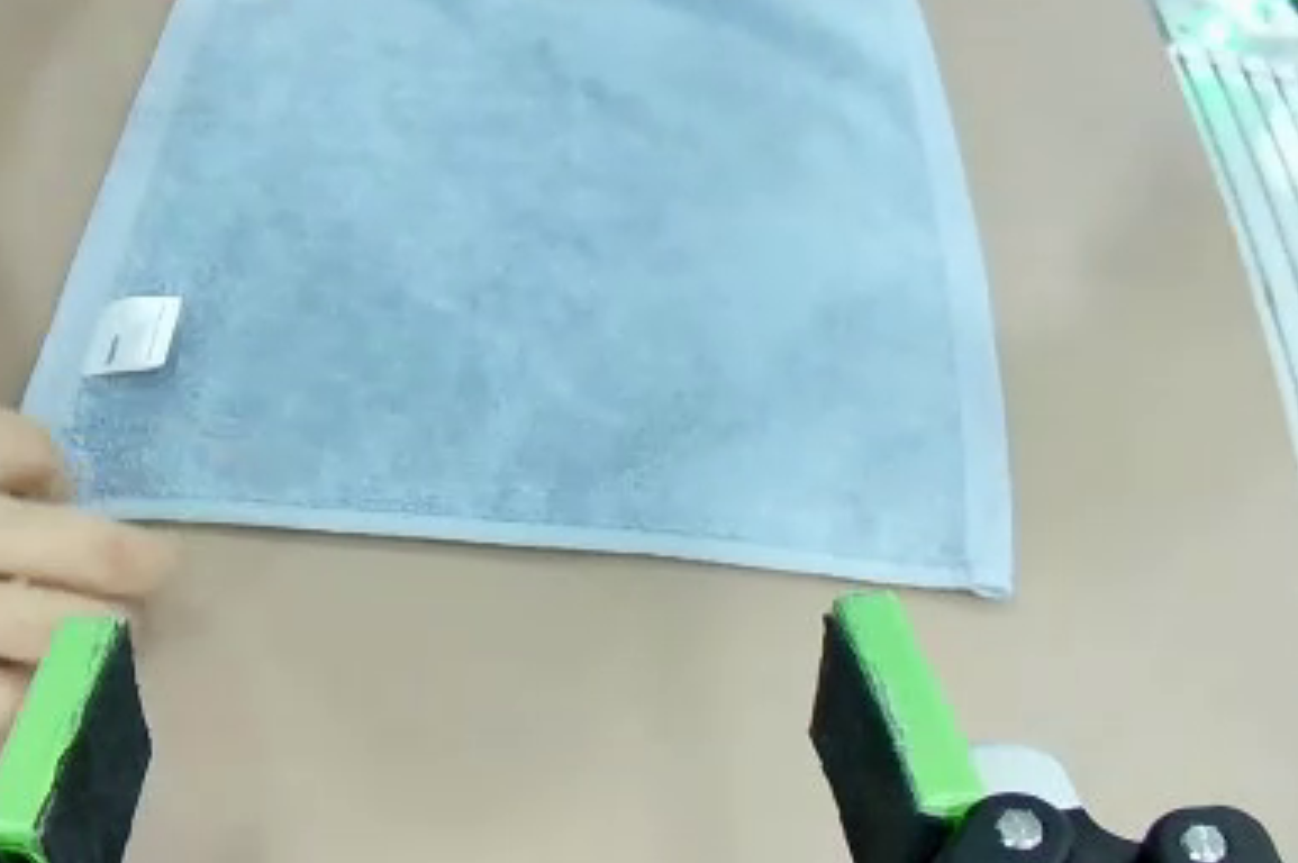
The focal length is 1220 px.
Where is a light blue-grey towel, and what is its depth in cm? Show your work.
Pixel: (561, 230)
Endpoints: (100, 194), (980, 271)
Size in pixels = sqrt((980 - 100)**2 + (271 - 194)**2) = 883 px
Actual size ~ 35.3 cm
Depth = focal length * actual size / size in pixels = 1220 * 35.3 / 883 = 48.8 cm
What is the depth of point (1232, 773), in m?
0.340
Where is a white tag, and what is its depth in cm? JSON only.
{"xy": [133, 332], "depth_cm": 43.1}
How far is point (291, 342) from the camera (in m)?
0.432
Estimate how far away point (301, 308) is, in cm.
44.2
